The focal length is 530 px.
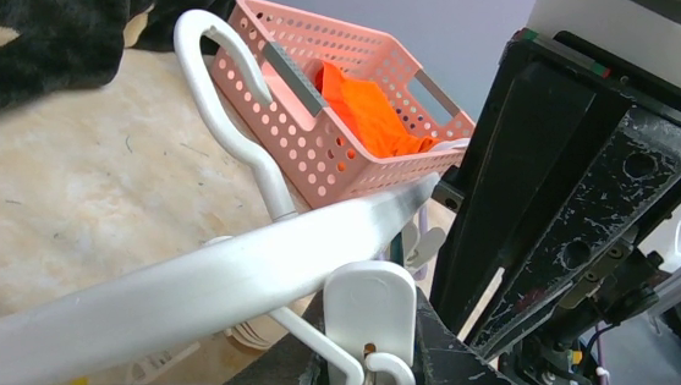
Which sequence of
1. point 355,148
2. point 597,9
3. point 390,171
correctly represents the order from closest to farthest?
1. point 597,9
2. point 355,148
3. point 390,171

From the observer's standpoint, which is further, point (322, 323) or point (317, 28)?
point (317, 28)

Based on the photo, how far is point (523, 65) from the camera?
6.23 inches

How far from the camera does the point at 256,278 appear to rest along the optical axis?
8.7 cm

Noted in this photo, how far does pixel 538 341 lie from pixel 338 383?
49.0 centimetres

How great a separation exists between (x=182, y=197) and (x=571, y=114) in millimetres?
306

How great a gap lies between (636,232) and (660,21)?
7.5 centimetres

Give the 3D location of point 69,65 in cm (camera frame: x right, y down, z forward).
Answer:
(-18.3, -8.6, 37.4)

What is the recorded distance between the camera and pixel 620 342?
2.214 ft

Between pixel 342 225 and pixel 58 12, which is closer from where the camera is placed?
pixel 342 225

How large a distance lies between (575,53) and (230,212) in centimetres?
30.4

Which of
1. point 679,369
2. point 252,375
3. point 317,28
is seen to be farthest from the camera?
point 679,369

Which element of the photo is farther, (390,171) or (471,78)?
(471,78)

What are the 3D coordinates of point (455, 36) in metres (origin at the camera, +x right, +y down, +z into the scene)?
(0.169, -0.227, 0.777)

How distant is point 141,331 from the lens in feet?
0.283

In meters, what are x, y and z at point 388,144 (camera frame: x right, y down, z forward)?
(0.056, -0.054, 0.608)

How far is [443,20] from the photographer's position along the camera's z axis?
77.4 cm

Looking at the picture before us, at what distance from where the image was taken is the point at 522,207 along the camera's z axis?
0.533 ft

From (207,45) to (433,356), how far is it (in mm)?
511

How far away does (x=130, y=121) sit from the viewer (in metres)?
0.419

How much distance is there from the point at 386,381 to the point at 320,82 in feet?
1.742

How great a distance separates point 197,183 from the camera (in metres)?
0.414

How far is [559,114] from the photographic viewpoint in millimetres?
149
